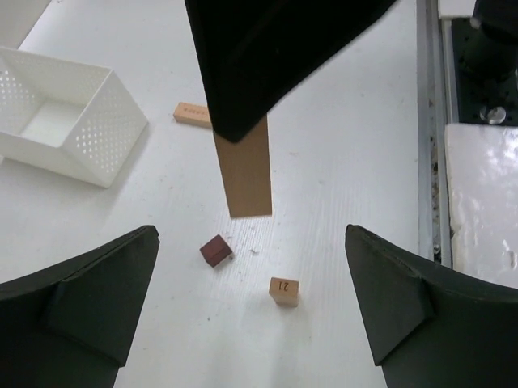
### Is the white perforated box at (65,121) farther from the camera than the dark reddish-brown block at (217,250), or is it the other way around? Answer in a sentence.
From the camera's viewpoint, the farther of the white perforated box at (65,121) and the dark reddish-brown block at (217,250) is the white perforated box.

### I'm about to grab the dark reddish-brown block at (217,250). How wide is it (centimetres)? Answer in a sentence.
The dark reddish-brown block at (217,250) measures 3.0 centimetres across.

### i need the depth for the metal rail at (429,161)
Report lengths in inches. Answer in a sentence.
The z-distance from the camera to the metal rail at (429,161) is 15.7 inches.

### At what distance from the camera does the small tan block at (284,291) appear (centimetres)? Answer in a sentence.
The small tan block at (284,291) sits 27.3 centimetres from the camera.

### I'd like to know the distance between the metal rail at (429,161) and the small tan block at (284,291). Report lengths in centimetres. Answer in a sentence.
In the real scene, the metal rail at (429,161) and the small tan block at (284,291) are separated by 26.4 centimetres, point to point.

